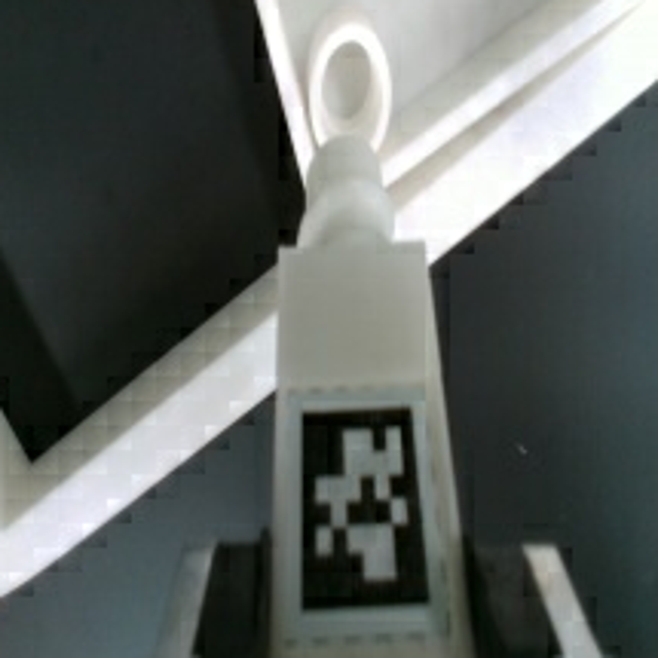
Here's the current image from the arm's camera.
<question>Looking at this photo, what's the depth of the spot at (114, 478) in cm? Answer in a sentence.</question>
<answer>The z-distance from the camera to the spot at (114, 478) is 23.2 centimetres.</answer>
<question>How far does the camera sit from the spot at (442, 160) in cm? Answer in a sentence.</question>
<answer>The spot at (442, 160) lies at roughly 20.5 centimetres from the camera.</answer>
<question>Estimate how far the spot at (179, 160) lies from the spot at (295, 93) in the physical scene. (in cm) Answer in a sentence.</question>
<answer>Measured point to point, the spot at (295, 93) and the spot at (179, 160) are 6.5 centimetres apart.</answer>
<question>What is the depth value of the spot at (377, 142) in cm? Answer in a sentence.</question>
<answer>Measured from the camera, the spot at (377, 142) is 19.8 centimetres away.</answer>
